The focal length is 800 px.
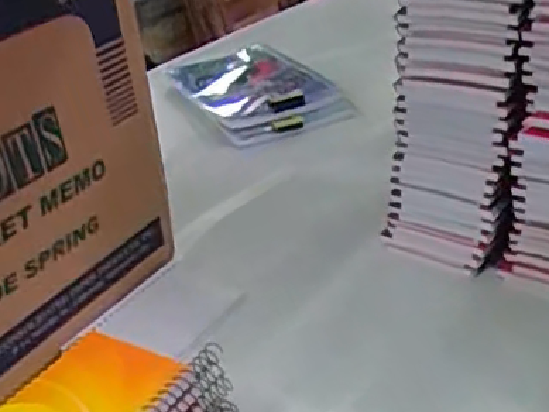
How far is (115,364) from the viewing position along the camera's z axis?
473 millimetres

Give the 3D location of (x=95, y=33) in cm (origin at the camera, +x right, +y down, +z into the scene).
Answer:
(-13.6, -13.1, 60.5)

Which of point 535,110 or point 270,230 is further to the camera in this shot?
point 270,230

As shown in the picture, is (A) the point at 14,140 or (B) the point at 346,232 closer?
(A) the point at 14,140

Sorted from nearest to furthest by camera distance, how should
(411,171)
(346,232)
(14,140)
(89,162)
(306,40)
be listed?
(14,140) < (89,162) < (411,171) < (346,232) < (306,40)

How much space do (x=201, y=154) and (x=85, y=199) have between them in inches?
13.08

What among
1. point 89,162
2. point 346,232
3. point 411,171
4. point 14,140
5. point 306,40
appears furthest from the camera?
point 306,40

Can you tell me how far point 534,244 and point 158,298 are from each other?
312 millimetres

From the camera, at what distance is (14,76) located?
1.706 ft

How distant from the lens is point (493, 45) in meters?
0.574

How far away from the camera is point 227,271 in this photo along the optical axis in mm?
711

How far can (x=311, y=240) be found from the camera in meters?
0.752

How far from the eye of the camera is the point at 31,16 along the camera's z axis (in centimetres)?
52.1

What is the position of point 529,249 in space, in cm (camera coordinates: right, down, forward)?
(20.7, 3.5, 64.4)

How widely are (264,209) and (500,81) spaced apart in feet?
0.973

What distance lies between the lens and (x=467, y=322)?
60.8cm

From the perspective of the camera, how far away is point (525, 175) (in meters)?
0.603

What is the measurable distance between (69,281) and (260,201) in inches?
10.17

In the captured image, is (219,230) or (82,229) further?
(219,230)

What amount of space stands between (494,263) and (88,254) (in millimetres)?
331

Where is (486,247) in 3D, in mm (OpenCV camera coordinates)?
(175, 34, 658)

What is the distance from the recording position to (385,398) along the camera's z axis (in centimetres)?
55.7

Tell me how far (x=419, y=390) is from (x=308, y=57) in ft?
2.637
